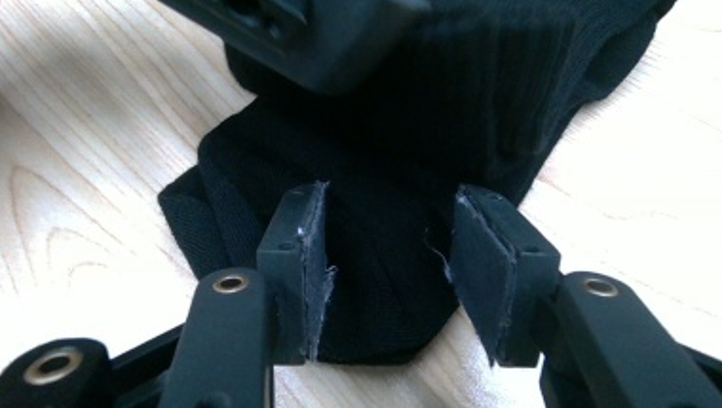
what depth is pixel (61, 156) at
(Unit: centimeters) 13.3
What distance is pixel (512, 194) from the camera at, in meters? 0.110
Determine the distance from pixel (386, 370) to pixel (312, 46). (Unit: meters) 0.071
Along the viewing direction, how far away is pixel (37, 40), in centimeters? 16.2
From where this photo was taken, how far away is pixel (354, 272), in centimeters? 9.6
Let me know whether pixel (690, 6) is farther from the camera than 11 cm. Yes.
